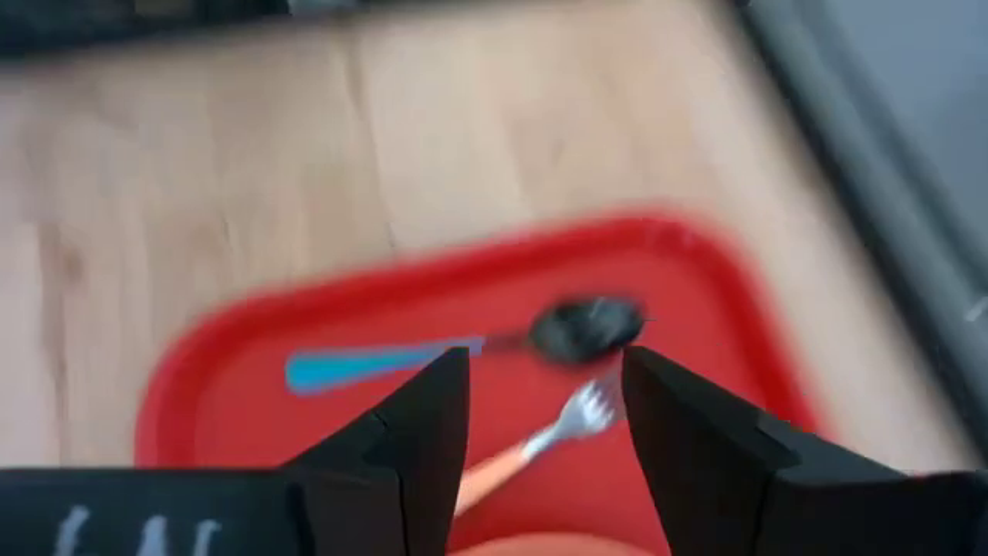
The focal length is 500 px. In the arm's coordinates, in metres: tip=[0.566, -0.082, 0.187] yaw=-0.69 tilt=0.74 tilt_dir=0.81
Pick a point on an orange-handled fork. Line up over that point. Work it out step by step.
Orange-handled fork: at (539, 437)
Where the gripper would land: (494, 434)
Offset right in the image ≈ 0.025 m
Offset up in the image ≈ -0.001 m
Image right, in the arm's axes = (cos(yaw), sin(yaw)) = (cos(-0.69), sin(-0.69)) = (0.771, -0.637)
Image up, in the arm's axes = (-sin(yaw), cos(yaw)) = (0.637, 0.771)
Move = offset right · image right + offset up · image up = 0.025 · (0.771, -0.637) + (-0.001) · (0.637, 0.771) = (0.019, -0.017) m
Goal = tip + move = (0.566, -0.082) + (0.019, -0.017) = (0.585, -0.099) m
Length of the move = √(0.019² + (-0.017)²) = 0.025 m
Lined up already (within 0.02 m)? 0.025 ≥ 0.02, so no
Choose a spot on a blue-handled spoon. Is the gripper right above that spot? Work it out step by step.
Blue-handled spoon: at (405, 360)
Where the gripper would land: (494, 434)
Offset right in the image ≈ -0.052 m
Offset up in the image ≈ 0.040 m
Image right, in the arm's axes = (cos(yaw), sin(yaw)) = (cos(-0.69), sin(-0.69)) = (0.771, -0.637)
Image up, in the arm's axes = (-sin(yaw), cos(yaw)) = (0.637, 0.771)
Move = offset right · image right + offset up · image up = -0.052 · (0.771, -0.637) + 0.040 · (0.637, 0.771) = (-0.015, 0.064) m
Goal = tip + move = (0.566, -0.082) + (-0.015, 0.064) = (0.551, -0.018) m
Length of the move = √((-0.015)² + 0.064²) = 0.066 m
Lined up (within 0.02 m)? 0.066 ≥ 0.02, so no
